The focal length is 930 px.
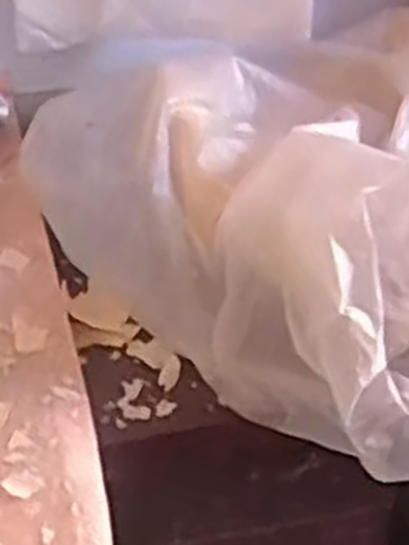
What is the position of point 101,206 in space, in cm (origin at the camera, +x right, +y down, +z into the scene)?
(-10.8, -6.9, 96.9)

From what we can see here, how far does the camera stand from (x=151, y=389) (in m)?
0.850

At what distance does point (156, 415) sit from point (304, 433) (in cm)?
13.2

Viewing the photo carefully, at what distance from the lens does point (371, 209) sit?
2.500 ft

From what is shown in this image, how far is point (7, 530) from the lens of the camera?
0.672m

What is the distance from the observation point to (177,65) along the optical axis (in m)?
1.138

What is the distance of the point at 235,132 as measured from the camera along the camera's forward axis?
3.515 ft

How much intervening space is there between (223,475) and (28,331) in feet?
0.865

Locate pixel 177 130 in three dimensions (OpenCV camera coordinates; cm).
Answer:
(-2.9, -15.5, 101.5)

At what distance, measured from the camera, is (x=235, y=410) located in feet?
2.758

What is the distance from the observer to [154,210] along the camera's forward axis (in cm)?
93.7

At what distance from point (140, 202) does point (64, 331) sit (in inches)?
6.09

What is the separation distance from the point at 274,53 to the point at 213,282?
0.464 meters

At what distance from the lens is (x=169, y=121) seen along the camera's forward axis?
101.0cm

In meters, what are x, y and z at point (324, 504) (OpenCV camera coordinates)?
(0.130, 0.255, 1.083)

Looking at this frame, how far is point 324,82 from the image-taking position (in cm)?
127.0

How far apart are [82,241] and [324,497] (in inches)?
15.51

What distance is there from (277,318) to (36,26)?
0.608m
